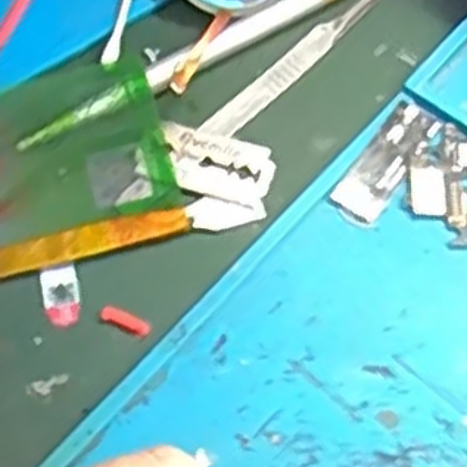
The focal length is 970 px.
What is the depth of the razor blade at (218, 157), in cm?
30.4
